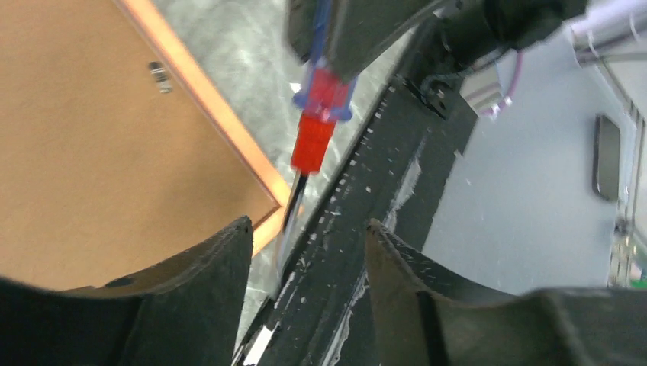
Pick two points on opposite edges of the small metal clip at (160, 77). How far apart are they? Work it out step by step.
Actual size ≈ 2.3 cm
Edge pixels: (153, 62), (168, 92)
Size in pixels = √((168 − 153)² + (92 − 62)²) = 34 px
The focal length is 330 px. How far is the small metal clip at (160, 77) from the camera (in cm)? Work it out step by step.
Distance = focal length × actual size ÷ size in pixels = 330 × 2.3 ÷ 34 = 22.3 cm
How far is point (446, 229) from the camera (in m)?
0.359
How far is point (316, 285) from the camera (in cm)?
27.9
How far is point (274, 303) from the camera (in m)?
0.260
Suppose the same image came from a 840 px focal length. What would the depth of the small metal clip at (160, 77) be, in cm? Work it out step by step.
Distance = focal length × actual size ÷ size in pixels = 840 × 2.3 ÷ 34 = 56.8 cm
